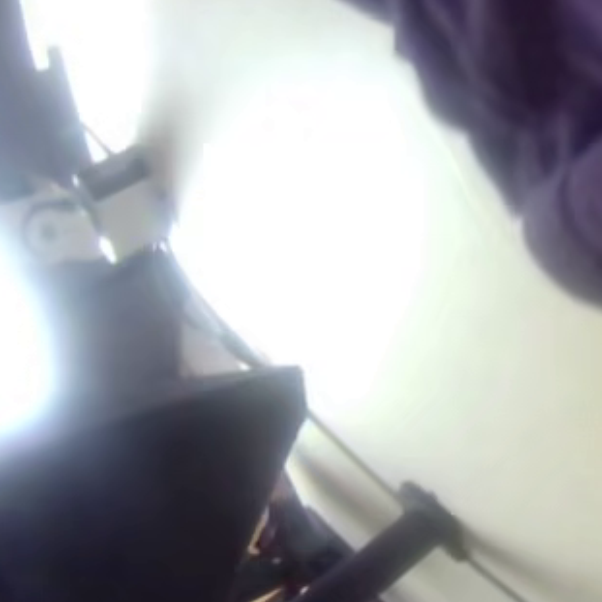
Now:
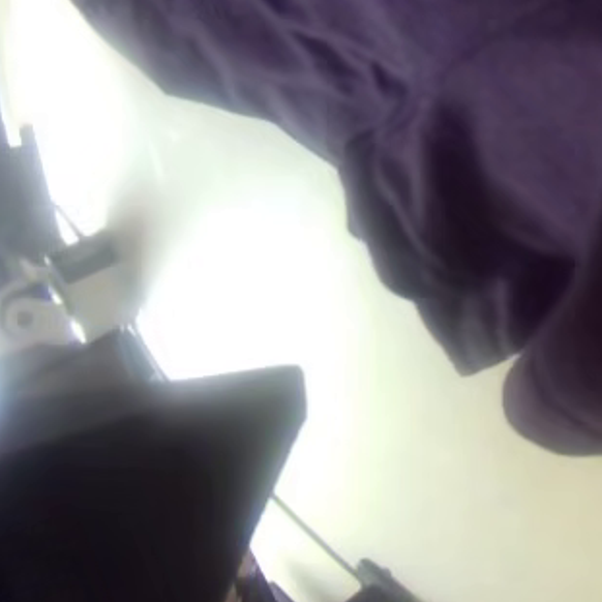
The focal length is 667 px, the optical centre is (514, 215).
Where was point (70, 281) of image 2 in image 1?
[99, 198]
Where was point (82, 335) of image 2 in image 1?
[111, 253]
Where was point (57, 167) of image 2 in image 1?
[84, 87]
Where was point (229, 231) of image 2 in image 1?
[263, 125]
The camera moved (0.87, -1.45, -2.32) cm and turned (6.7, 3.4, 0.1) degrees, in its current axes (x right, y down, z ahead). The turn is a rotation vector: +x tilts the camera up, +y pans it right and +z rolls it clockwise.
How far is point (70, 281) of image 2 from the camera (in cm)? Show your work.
In image 1: (99, 198)
Lens distortion: too large to triangulate
Estimated depth ~ 44.6 cm
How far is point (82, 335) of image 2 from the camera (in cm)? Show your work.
In image 1: (111, 253)
Lens distortion: too large to triangulate
Estimated depth ~ 45.9 cm
